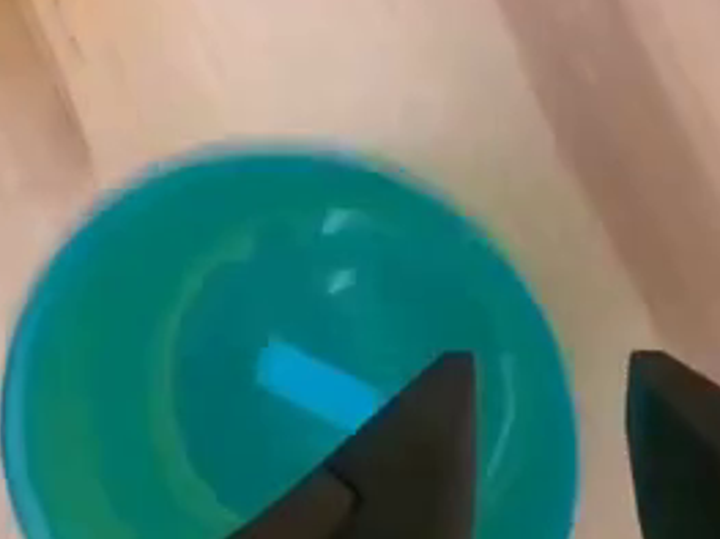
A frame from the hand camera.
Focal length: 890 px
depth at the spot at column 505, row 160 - 21cm
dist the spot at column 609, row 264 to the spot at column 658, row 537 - 12cm
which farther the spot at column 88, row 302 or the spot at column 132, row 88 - The spot at column 132, row 88
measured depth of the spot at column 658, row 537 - 9cm
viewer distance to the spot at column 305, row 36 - 22cm
